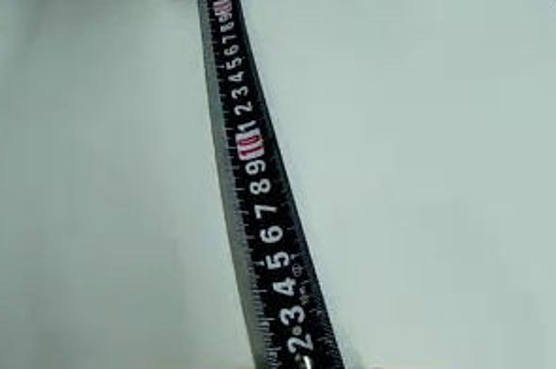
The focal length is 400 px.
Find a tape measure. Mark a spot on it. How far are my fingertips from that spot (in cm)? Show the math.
Where the fingertips would meet: pixel (327, 368), depth ~ 12.5 cm
Tape measure: pixel (298, 356), depth ~ 12.0 cm
Ahead = object depth - fingertip depth = 12.0 - 12.5 = -0.5 cm
Right of the fingertips ~ -1.0 cm
Down from the fingertips ~ -0.7 cm
Distance = sqrt(ahead**2 + right**2 + down**2) = sqrt((-0.5)**2 + (-1.0)**2 + (-0.7)**2) = 1.3 cm
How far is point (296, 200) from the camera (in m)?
0.162
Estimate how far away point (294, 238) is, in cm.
14.0
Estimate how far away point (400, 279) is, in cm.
15.1
